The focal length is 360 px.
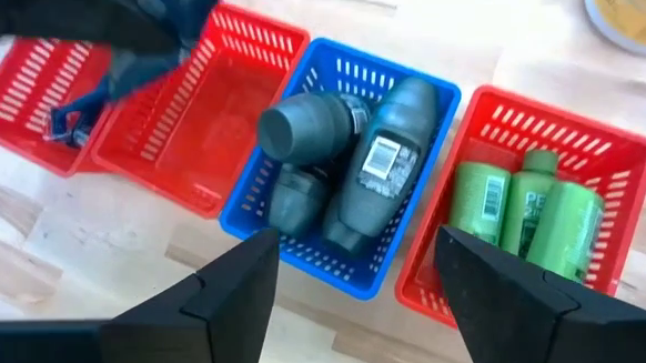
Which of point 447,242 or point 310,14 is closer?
point 447,242

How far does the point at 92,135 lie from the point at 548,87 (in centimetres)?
35.5

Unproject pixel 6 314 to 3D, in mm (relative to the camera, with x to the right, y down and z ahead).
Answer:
(-270, 114, 310)

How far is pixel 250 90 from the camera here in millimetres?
323

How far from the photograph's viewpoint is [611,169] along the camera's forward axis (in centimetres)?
23.5

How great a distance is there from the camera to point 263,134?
0.22 m

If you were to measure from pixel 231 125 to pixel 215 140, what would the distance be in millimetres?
18

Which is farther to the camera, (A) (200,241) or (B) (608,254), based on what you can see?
(A) (200,241)

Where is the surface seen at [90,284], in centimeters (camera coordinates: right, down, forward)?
(-19.6, 8.7, 30.5)

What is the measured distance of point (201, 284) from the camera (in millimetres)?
69

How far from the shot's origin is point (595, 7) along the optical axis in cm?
27.9

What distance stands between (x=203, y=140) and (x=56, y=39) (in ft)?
0.47

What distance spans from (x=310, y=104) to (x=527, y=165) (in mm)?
163

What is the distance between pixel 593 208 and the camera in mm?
214

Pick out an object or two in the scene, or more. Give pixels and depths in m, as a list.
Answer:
- end red basket [23, 92]: 0.316 m
- blue basket [335, 263]: 0.259 m

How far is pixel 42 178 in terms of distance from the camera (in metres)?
0.34

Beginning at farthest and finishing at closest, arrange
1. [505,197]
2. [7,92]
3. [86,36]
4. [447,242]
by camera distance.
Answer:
[7,92]
[505,197]
[86,36]
[447,242]

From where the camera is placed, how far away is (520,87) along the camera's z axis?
0.29m
